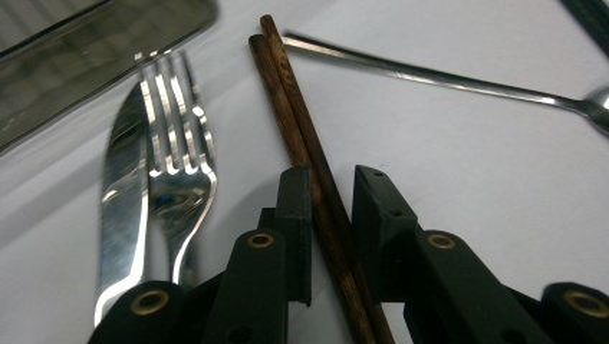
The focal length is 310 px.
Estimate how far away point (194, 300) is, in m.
0.06
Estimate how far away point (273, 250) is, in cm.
6.4
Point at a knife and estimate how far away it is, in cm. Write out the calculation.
Position in the image: (124, 204)
Endpoints: (100, 204), (146, 206)
Apparent size = √((146 - 100)² + (206 - 204)²) = 46 px
Actual size ≈ 1.6 cm
Depth = focal length × actual size / apparent size = 310 × 1.6 / 46 = 10.8 cm
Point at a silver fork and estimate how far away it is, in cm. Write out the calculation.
Position in the image: (183, 179)
Endpoints: (150, 172), (213, 167)
Apparent size = √((213 - 150)² + (172 - 167)²) = 63 px
Actual size ≈ 2.2 cm
Depth = focal length × actual size / apparent size = 310 × 2.2 / 63 = 10.8 cm
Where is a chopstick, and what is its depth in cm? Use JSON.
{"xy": [364, 314], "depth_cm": 10.1}
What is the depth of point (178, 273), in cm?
10.2
